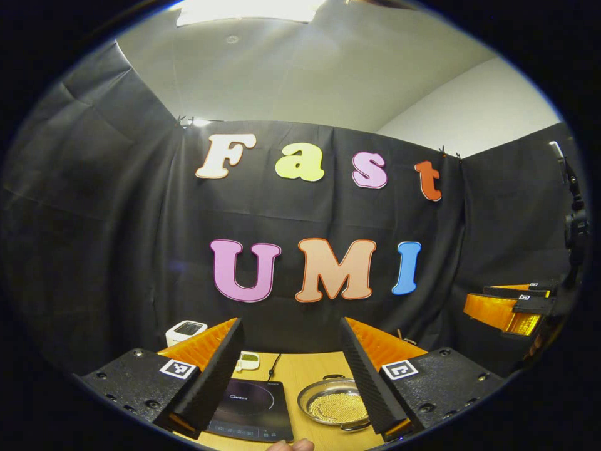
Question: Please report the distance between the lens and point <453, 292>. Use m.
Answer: Close to 0.765 m.

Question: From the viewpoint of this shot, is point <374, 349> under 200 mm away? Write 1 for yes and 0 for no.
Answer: 1

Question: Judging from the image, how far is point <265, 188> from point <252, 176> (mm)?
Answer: About 94 mm apart.

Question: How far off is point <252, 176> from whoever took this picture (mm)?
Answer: Somewhere near 851 mm.

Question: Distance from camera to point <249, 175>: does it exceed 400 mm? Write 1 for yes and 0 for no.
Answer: 1

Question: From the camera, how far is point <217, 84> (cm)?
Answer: 142.9 cm or so.

